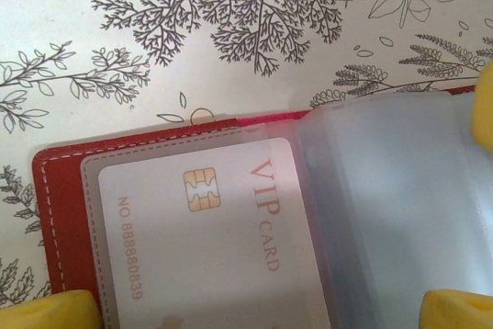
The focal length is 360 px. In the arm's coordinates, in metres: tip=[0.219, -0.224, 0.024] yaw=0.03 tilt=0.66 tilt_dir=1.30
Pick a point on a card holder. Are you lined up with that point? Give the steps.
Card holder: pixel (60, 229)
Going straight down, the gripper lands at: (265, 300)
Error right in the picture ~ -0.055 m
Error up in the picture ~ 0.020 m
Picture right, in the arm's axes = (cos(yaw), sin(yaw)) = (cos(0.03), sin(0.03)) = (1.000, 0.030)
Picture up, in the arm's axes = (-sin(yaw), cos(yaw)) = (-0.030, 1.000)
Move = error right * picture right + error up * picture up = -0.055 * (1.000, 0.030) + 0.020 * (-0.030, 1.000) = (-0.056, 0.018) m
New position = tip + move = (0.219, -0.224) + (-0.056, 0.018) = (0.163, -0.206) m
Length of the move = sqrt((-0.056)**2 + 0.018**2) = 0.059 m
Lined up (within 0.02 m)? 0.059 >= 0.02, so no
